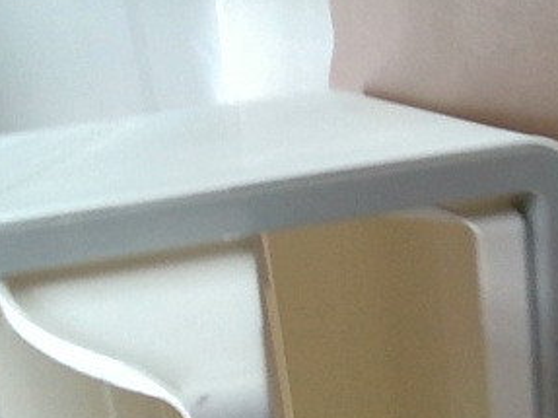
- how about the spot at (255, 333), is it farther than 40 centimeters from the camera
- no
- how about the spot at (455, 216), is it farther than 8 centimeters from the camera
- yes
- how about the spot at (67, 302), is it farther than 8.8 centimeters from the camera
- yes
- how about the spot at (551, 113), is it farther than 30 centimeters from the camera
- no
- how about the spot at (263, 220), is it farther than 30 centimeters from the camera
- no
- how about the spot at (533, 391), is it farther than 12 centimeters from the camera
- yes
